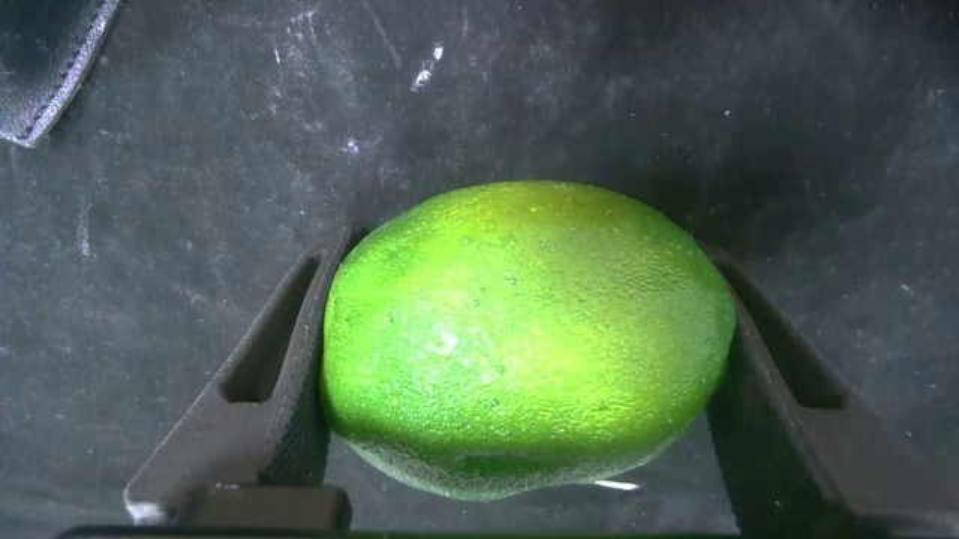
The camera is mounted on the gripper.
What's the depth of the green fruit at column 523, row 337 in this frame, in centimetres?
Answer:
7.4 centimetres
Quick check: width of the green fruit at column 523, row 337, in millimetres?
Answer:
73 millimetres
